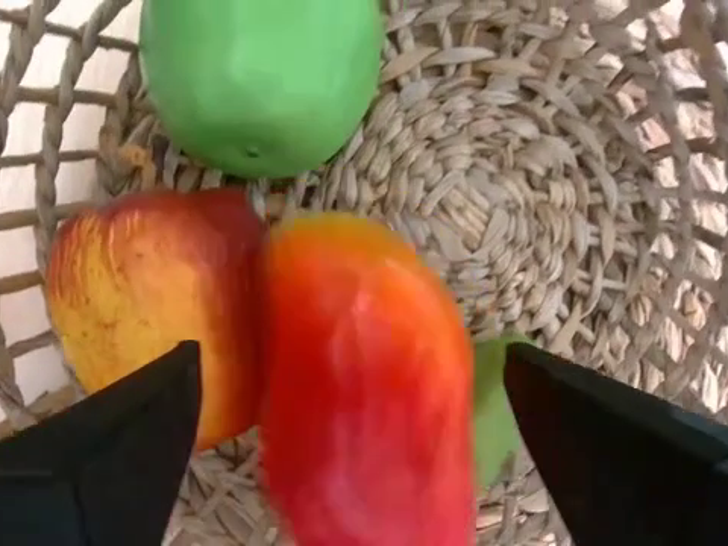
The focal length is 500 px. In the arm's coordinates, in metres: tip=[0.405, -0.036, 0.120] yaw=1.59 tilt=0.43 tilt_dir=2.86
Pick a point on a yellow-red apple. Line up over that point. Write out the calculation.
Yellow-red apple: at (155, 263)
Spot straight below the gripper: (362, 359)
Error right in the image ≈ -0.050 m
Error up in the image ≈ 0.022 m
Image right, in the arm's axes = (cos(yaw), sin(yaw)) = (cos(1.59), sin(1.59)) = (-0.019, 1.000)
Image up, in the arm's axes = (-sin(yaw), cos(yaw)) = (-1.000, -0.019)
Move = error right × image right + error up × image up = -0.050 × (-0.019, 1.000) + 0.022 × (-1.000, -0.019) = (-0.021, -0.050) m
New position = tip + move = (0.405, -0.036) + (-0.021, -0.050) = (0.384, -0.086) m
Distance to move = √((-0.021)² + (-0.050)²) = 0.054 m
Lined up already (within 0.02 m)? 0.054 ≥ 0.02, so no
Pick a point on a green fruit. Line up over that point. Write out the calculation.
Green fruit: at (260, 65)
Spot straight below the gripper: (362, 359)
Error right in the image ≈ -0.022 m
Error up in the image ≈ 0.078 m
Image right, in the arm's axes = (cos(yaw), sin(yaw)) = (cos(1.59), sin(1.59)) = (-0.019, 1.000)
Image up, in the arm's axes = (-sin(yaw), cos(yaw)) = (-1.000, -0.019)
Move = error right × image right + error up × image up = -0.022 × (-0.019, 1.000) + 0.078 × (-1.000, -0.019) = (-0.078, -0.023) m
New position = tip + move = (0.405, -0.036) + (-0.078, -0.023) = (0.327, -0.059) m
Distance to move = √((-0.078)² + (-0.023)²) = 0.081 m
Lined up already (within 0.02 m)? 0.081 ≥ 0.02, so no
